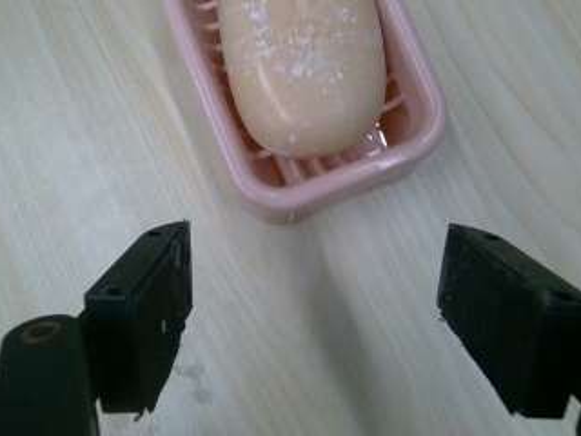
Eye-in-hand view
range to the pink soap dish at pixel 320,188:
0.142m
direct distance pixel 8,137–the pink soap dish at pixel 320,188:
0.145m
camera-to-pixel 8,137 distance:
0.174m
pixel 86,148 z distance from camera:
0.174m
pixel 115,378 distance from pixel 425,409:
0.141m
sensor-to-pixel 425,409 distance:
0.166m
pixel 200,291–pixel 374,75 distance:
0.110m
